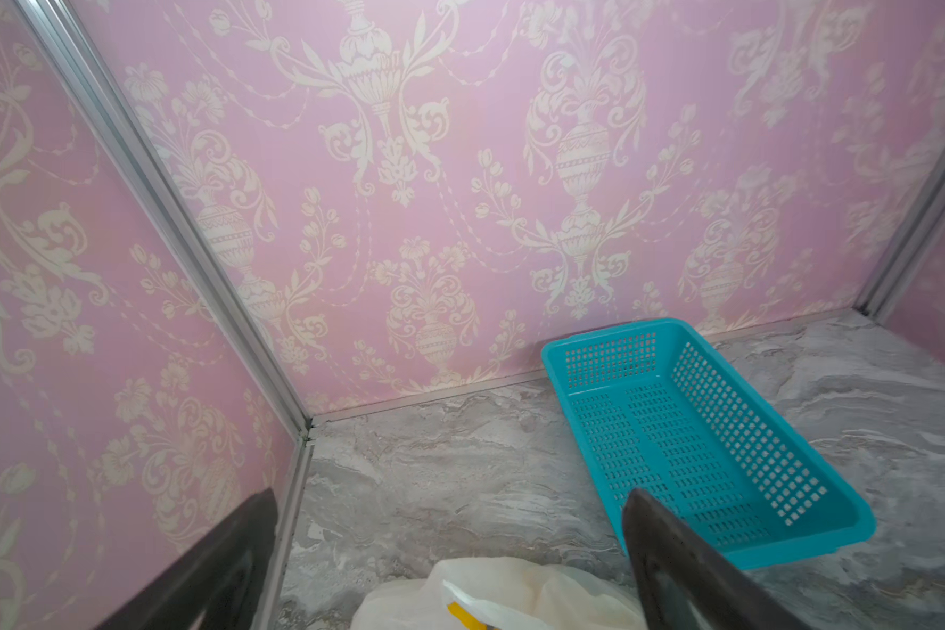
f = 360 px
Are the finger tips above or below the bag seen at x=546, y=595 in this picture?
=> above
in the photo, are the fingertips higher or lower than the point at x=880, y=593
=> higher
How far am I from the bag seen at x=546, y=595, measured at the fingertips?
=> 15.7in
